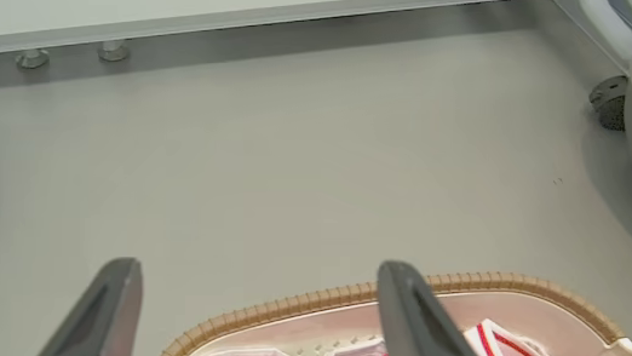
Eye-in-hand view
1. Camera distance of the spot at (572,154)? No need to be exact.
28 inches.
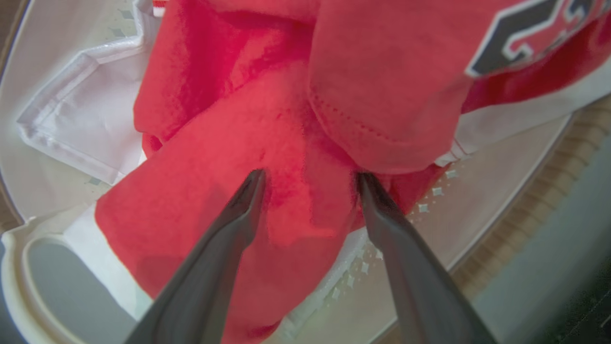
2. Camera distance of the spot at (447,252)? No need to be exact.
4 inches.
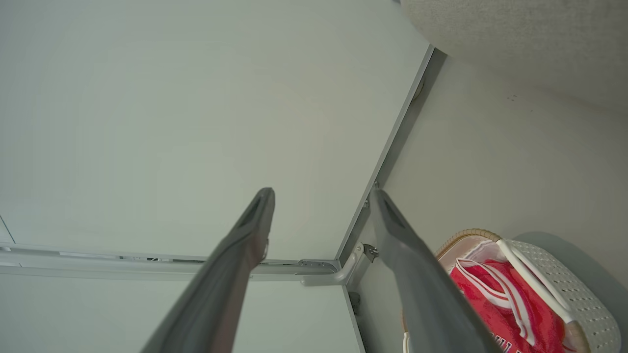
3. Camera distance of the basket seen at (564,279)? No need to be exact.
12 inches.
